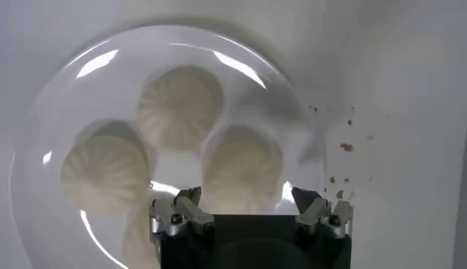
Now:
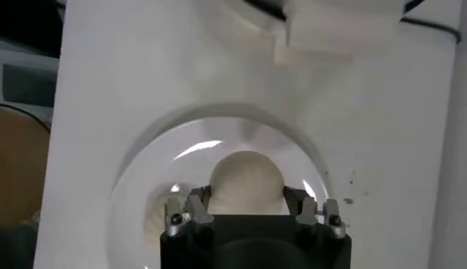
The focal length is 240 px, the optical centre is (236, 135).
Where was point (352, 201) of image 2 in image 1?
[350, 147]
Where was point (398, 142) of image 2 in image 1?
[413, 68]
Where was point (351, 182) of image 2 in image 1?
[349, 122]
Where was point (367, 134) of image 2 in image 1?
[369, 57]
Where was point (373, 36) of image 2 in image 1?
out of view
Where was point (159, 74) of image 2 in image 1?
out of view
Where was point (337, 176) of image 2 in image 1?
[330, 115]
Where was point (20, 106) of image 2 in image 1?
out of view
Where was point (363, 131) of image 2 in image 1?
[364, 53]
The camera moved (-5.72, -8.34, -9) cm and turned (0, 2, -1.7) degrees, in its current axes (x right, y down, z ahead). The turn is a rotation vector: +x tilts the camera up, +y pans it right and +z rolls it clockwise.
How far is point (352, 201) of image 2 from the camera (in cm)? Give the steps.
Match in image 1: (350, 147)
Lens distortion: small
With the camera's turn undone = (350, 147) rotated by (0, -2, 1.7) degrees = (340, 150)
Shift in y = 150 − 201 = -51 px
Pixels from centre = 150 − 135 = 15 px
Depth = (focal length × move down − pixels from centre × move ahead) ÷ shift = (240 × (-8.34) − 15 × (-9)) ÷ (-51) = (-2001.6 − (-135)) ÷ (-51) = -1866.6 ÷ (-51) = 36.6 cm
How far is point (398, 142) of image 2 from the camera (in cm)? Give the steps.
Match in image 1: (413, 68)
Lens distortion: small
With the camera's turn undone = (413, 68) rotated by (0, -2, 1.7) degrees = (402, 75)
Shift in y = 75 − 142 = -67 px
Pixels from centre = 75 − 135 = -60 px
Depth = (focal length × move down − pixels from centre × move ahead) ÷ shift = (240 × (-8.34) − (-60) × (-9)) ÷ (-67) = (-2001.6 − 540) ÷ (-67) = -2541.6 ÷ (-67) = 37.9 cm
